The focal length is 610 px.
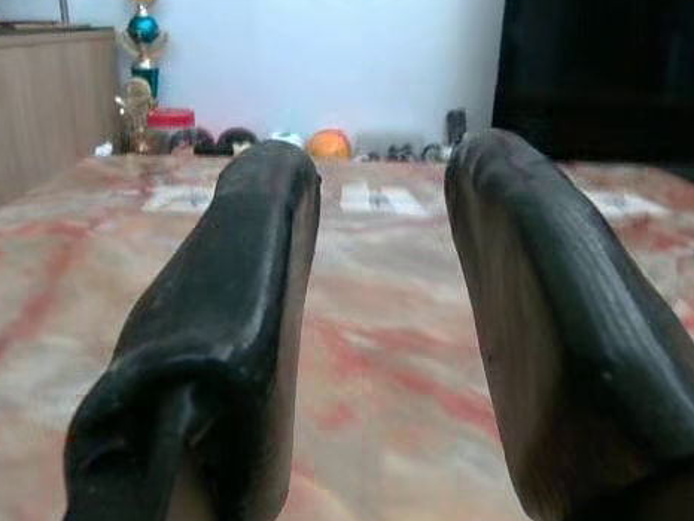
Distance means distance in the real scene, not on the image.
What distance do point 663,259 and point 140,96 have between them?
1.10 m

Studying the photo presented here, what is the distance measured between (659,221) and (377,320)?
1.378 feet

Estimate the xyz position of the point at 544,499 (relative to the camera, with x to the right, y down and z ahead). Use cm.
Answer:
(2.5, 3.0, 7.6)

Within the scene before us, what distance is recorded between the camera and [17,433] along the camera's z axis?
0.31 meters

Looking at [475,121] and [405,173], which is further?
[475,121]

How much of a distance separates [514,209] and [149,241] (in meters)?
0.54

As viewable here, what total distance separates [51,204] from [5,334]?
304mm

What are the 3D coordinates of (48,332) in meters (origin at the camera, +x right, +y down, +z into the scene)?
(-0.199, 0.048, 0.408)

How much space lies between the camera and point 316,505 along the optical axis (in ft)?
0.89

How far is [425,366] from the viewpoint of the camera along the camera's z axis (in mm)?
378

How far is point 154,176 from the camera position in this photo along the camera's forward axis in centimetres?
79.1

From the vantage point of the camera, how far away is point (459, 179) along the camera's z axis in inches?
3.66

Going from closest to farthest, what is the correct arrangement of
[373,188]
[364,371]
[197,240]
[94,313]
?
1. [197,240]
2. [364,371]
3. [94,313]
4. [373,188]

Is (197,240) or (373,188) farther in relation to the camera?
(373,188)

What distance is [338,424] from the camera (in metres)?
0.32

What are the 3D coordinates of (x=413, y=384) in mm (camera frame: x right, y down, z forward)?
(39, 73, 359)

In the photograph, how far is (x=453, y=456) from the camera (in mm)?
303

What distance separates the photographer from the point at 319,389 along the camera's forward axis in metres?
0.35

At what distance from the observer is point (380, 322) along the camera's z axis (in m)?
0.43

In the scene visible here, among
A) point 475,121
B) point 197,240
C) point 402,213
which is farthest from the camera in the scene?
point 475,121

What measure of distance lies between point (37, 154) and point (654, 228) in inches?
36.98

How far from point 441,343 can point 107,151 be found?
3.038 ft

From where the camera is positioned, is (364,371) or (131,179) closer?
(364,371)
